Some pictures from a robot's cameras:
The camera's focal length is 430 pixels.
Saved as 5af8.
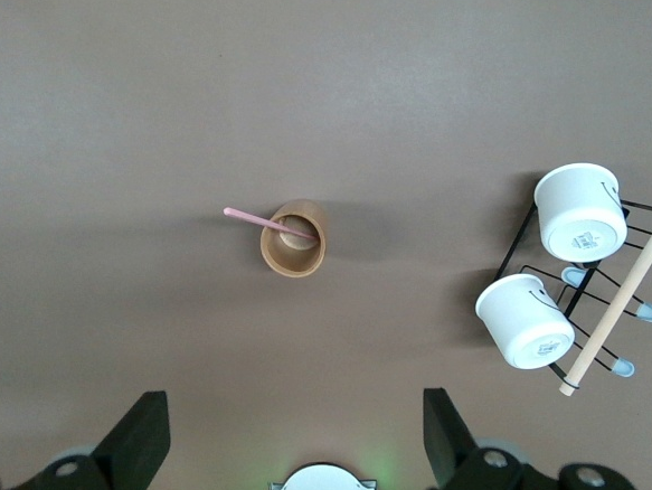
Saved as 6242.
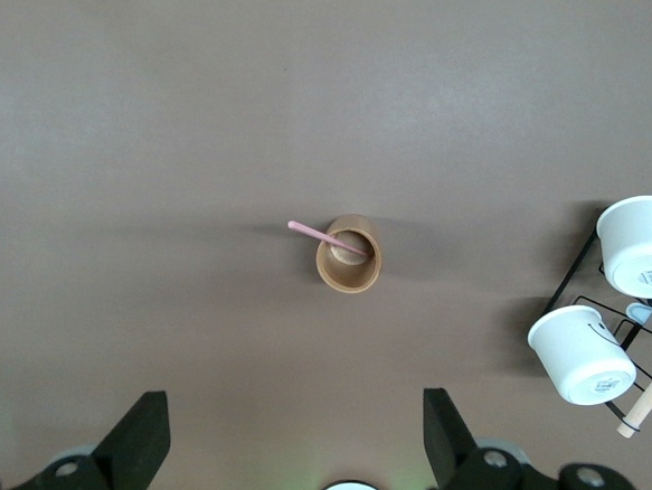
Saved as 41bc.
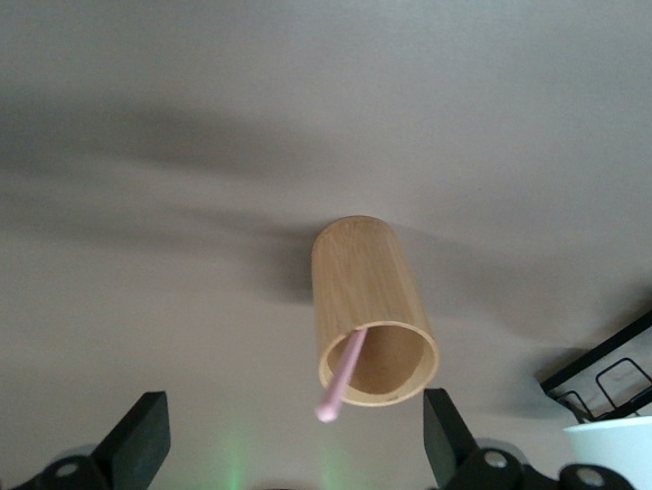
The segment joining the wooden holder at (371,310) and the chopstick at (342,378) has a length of 6.5 cm.
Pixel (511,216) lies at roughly 36.9 cm from the camera.
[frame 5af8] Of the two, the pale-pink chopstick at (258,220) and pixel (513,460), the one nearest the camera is pixel (513,460).
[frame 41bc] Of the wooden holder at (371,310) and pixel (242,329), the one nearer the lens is the wooden holder at (371,310).
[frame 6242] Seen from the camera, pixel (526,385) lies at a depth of 67.0 cm.
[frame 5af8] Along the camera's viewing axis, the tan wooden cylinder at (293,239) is 61.0 cm out.
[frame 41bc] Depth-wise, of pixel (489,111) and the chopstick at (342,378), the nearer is the chopstick at (342,378).
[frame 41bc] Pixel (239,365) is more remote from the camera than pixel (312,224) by 9.5 cm.
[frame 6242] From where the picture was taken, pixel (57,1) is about 60.7 cm away.
